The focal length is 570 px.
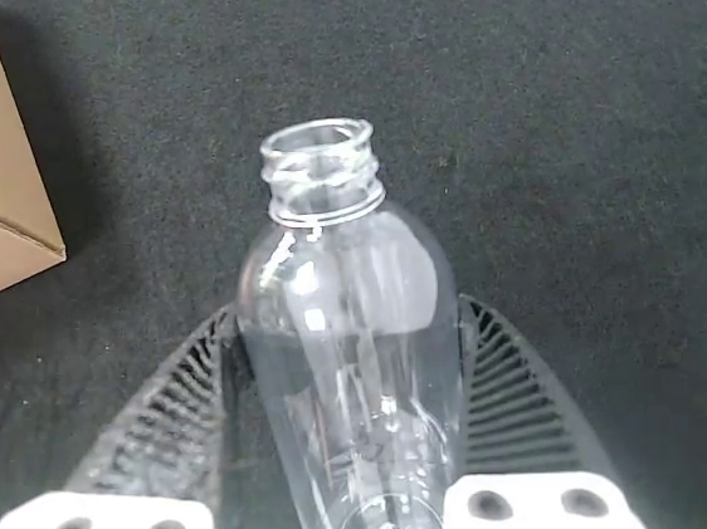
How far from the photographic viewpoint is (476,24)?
10.04 inches

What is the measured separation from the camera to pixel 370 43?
258 millimetres

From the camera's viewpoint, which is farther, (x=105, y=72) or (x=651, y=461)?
(x=105, y=72)

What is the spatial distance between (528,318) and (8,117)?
0.235 metres

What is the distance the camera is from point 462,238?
22.8 centimetres

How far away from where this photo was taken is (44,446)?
0.223 metres

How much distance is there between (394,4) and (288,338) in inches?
8.02

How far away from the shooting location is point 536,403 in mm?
97

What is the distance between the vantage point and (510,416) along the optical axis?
9.6 centimetres

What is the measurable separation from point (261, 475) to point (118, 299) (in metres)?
0.096

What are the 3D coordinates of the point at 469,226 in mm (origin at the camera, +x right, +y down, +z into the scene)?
(47, -15, 229)

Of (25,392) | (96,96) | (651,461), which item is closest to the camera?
(651,461)

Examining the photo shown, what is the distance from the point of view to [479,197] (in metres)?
0.232

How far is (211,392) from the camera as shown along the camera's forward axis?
0.106 m

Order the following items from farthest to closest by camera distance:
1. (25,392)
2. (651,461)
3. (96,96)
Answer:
(96,96)
(25,392)
(651,461)

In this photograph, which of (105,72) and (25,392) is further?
(105,72)

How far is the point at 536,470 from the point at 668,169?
18.6cm

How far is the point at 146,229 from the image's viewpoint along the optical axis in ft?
0.801

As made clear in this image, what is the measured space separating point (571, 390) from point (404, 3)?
0.184 m

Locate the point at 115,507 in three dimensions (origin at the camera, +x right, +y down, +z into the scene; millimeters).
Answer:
(-32, 33, 79)

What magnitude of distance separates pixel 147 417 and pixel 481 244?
0.521 feet

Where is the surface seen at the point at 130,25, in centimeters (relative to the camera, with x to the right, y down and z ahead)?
(-10.8, -11.6, 27.5)
